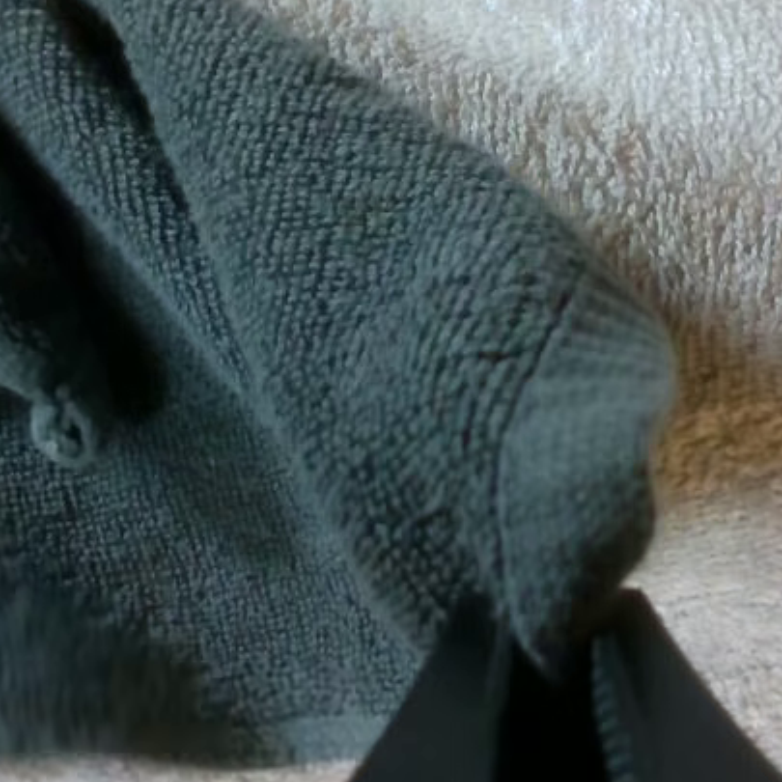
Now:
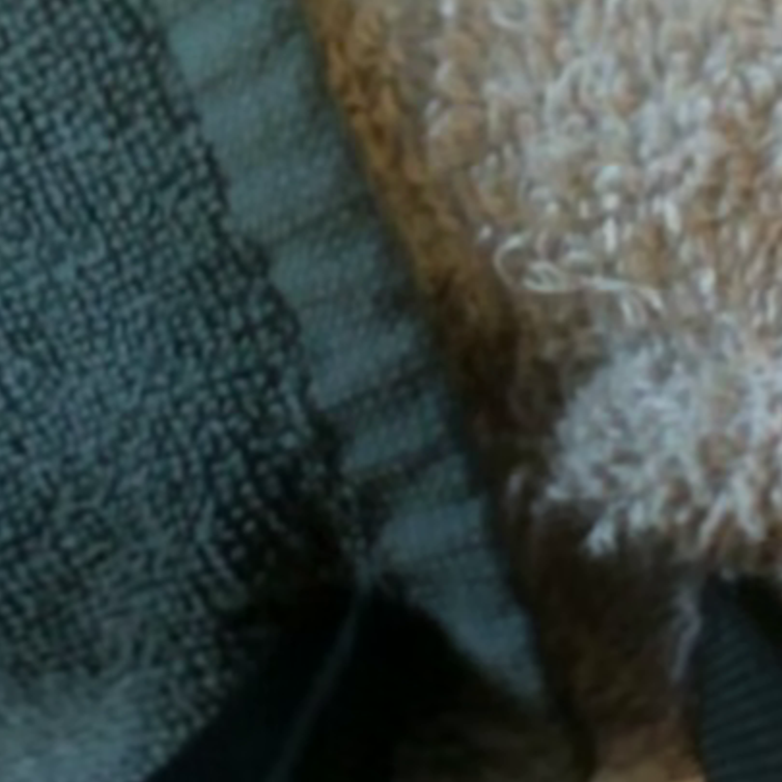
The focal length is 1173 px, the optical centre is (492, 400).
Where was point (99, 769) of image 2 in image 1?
out of view
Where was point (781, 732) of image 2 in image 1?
on the gripper
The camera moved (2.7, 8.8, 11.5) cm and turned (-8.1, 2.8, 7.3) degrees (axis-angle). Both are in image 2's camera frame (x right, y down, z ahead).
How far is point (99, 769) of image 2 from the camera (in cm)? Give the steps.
Same point in image 1: out of view, so can't triangulate
Depth ≈ 13.4 cm
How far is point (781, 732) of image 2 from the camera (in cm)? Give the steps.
Same point in image 1: it moves with the camera, so can't triangulate
Depth ≈ 9.2 cm
